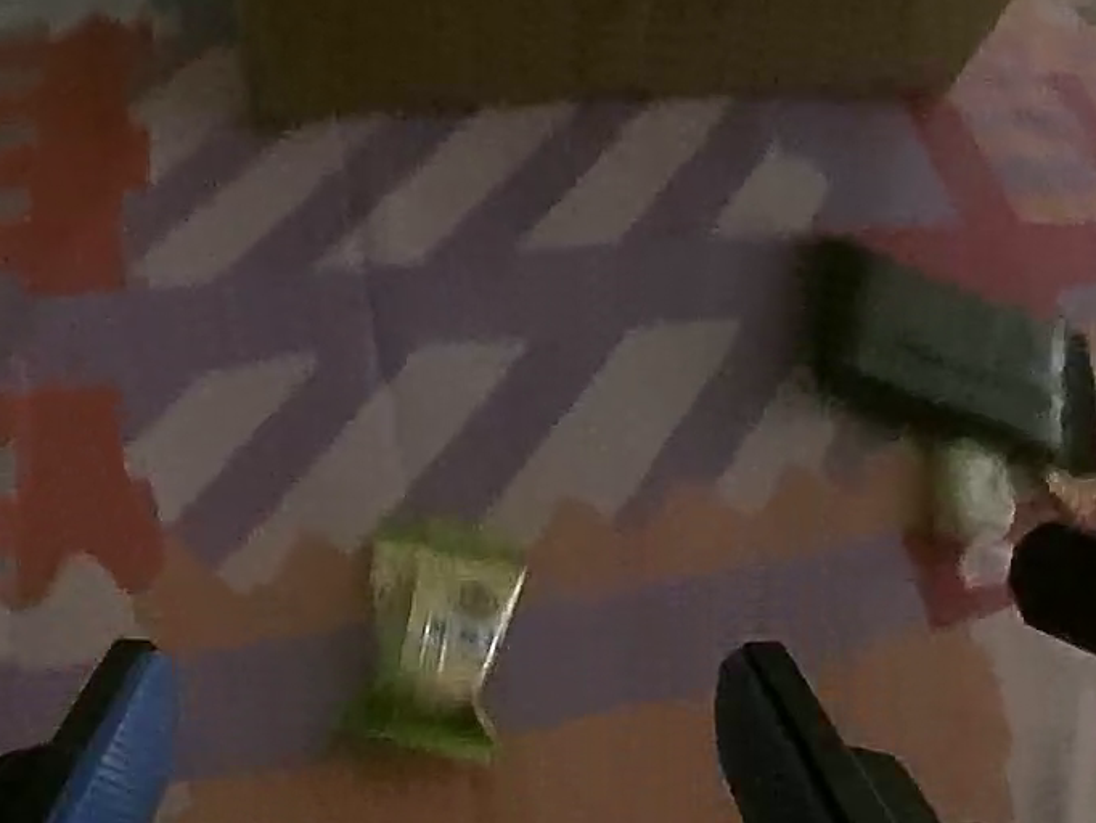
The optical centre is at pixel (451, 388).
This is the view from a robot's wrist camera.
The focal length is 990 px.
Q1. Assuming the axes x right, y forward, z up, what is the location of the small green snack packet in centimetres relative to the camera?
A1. (-0.2, 18.3, -4.3)

